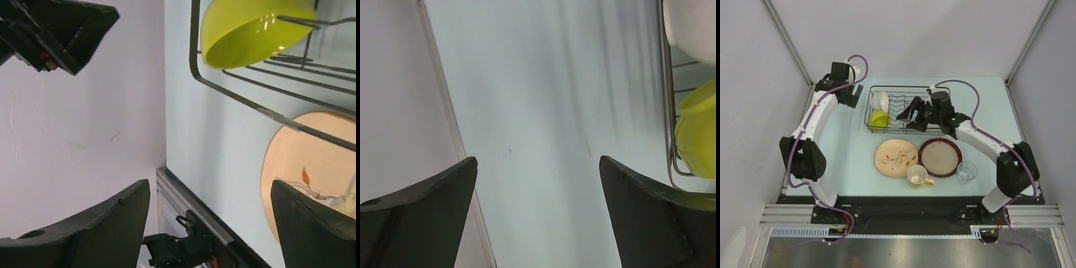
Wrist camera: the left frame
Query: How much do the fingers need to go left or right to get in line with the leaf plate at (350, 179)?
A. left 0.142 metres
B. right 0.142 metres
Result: B
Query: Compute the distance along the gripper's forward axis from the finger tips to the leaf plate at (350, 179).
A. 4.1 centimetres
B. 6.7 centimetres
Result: B
